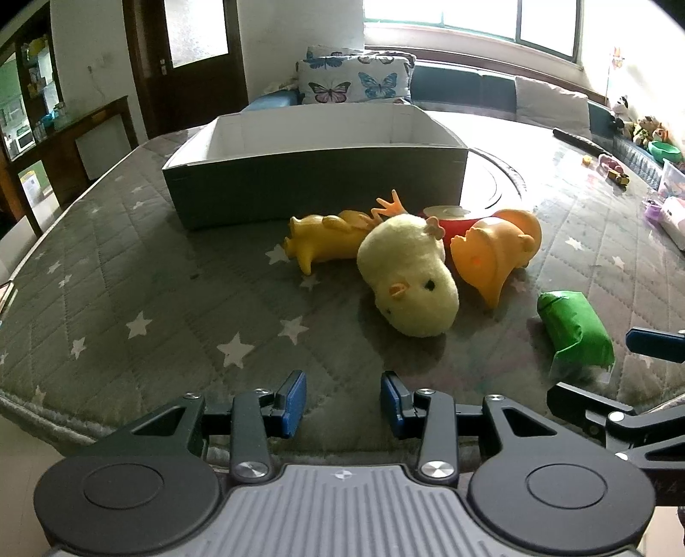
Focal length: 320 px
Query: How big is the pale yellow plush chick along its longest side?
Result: 7.2 centimeters
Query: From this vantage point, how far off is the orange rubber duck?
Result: 18.5 centimeters
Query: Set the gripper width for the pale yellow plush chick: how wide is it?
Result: 4.6 centimeters
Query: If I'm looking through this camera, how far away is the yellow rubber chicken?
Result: 21.3 centimeters
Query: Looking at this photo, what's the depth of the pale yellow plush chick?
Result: 16.9 centimeters
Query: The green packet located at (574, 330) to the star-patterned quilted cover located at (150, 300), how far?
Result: 30.3 centimeters
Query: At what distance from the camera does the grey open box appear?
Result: 25.5 centimeters
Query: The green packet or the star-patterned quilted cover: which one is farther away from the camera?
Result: the star-patterned quilted cover
